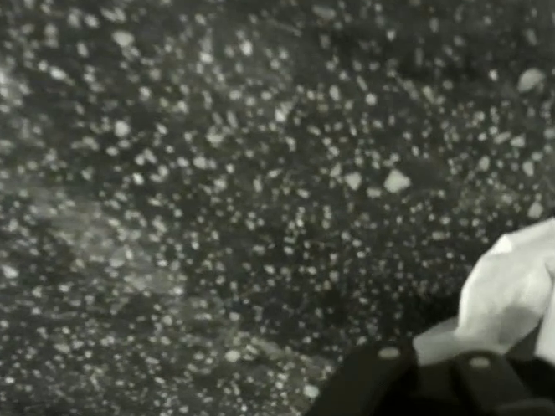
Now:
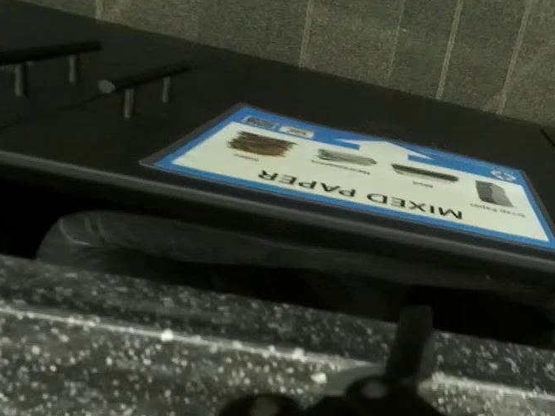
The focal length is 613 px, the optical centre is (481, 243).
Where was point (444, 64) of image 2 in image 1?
out of view
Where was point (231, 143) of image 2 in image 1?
out of view
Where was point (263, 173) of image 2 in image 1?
out of view
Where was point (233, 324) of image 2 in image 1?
moved
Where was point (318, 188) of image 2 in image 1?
out of view
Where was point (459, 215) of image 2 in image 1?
out of view
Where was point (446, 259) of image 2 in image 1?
out of view
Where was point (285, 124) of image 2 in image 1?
out of view
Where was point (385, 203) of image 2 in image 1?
out of view
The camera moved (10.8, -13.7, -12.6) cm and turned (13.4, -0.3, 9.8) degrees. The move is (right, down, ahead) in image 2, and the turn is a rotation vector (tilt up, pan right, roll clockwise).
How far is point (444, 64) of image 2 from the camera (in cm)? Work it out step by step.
In image 1: out of view, so can't triangulate
Depth ≈ 102.5 cm
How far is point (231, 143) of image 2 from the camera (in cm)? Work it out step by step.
In image 1: out of view, so can't triangulate
Depth ≈ 48.2 cm
